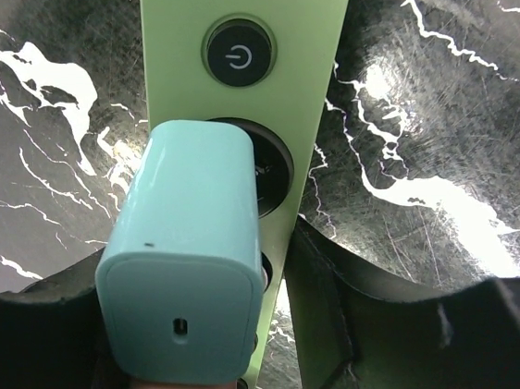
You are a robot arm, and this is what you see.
distance from camera to the round button located at <239, 46>? I need it in centimetres. Just the number.
8.7
how far left-right is the round button located at <239, 46> relative to the hand
I need it in centimetres. Just the number. Count right as positive.
+0.5
I need to line up with the teal plug. How far sideways? I need it in centimetres. Just the number. Use signs: + is right.
-0.7
